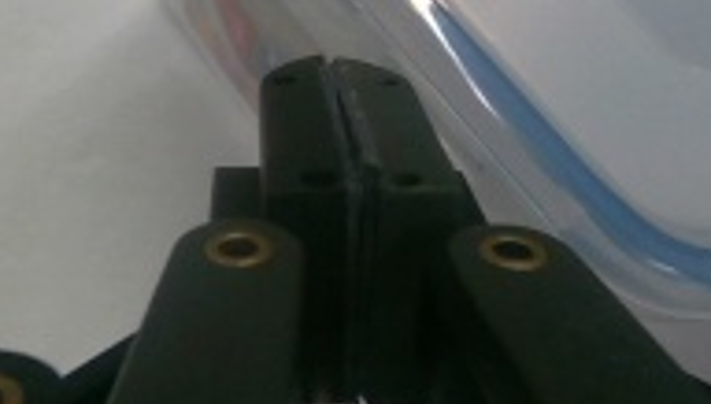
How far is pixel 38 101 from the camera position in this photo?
151 millimetres

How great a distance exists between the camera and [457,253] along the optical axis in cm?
7.9

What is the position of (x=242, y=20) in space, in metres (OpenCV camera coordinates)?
(-0.022, -0.035, 0.153)

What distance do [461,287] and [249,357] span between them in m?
0.021

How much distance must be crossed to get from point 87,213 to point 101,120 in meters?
0.020

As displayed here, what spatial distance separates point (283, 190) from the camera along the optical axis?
0.285ft

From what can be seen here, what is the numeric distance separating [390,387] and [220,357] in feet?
0.096

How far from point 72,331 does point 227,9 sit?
0.067 meters

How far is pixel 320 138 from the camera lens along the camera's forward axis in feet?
0.317

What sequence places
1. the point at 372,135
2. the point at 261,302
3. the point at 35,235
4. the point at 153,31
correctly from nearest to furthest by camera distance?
the point at 261,302
the point at 372,135
the point at 35,235
the point at 153,31

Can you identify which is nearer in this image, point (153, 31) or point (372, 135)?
point (372, 135)

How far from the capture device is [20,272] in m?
0.137

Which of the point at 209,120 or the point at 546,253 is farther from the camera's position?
the point at 209,120

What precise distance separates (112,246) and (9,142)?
29mm

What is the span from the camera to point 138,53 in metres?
0.161

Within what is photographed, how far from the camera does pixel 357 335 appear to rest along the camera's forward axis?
8.8cm

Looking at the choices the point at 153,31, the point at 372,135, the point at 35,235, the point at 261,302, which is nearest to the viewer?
the point at 261,302

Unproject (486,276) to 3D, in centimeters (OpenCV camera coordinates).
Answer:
(1.2, 0.7, 7.6)

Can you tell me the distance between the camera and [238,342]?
2.63 inches

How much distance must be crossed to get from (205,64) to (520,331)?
0.113 meters

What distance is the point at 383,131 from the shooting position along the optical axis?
98mm

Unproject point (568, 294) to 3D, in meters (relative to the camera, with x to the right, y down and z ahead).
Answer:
(0.019, 0.008, 0.075)

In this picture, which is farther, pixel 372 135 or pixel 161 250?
pixel 161 250
